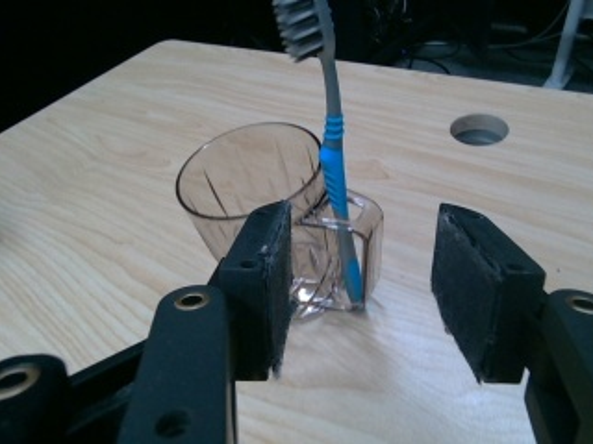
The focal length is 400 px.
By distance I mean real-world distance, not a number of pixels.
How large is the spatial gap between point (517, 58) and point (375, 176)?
1.71 m

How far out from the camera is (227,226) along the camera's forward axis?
0.19 m

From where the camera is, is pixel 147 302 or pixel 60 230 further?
pixel 60 230

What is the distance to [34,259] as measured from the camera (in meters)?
0.36

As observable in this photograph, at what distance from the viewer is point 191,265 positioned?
1.016ft

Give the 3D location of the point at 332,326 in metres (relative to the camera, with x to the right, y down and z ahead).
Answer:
(0.023, 0.064, 0.246)

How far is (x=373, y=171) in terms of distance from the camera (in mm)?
338

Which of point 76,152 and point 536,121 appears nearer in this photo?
point 536,121

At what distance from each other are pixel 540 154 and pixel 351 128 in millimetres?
169

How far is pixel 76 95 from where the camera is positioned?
23.28 inches

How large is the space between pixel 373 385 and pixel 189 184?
147 mm

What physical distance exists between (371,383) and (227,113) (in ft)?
1.13

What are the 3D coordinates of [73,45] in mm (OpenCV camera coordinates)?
(-534, -426, 1011)

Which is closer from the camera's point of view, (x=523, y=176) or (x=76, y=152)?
(x=523, y=176)

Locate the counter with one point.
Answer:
(588, 185)

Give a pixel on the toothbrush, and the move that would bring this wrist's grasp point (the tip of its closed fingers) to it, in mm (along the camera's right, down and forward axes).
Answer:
[338, 174], offset (1, -28, 71)

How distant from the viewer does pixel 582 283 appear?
0.23 m

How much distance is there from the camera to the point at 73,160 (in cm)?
46.4

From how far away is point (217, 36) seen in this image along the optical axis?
56.40 inches
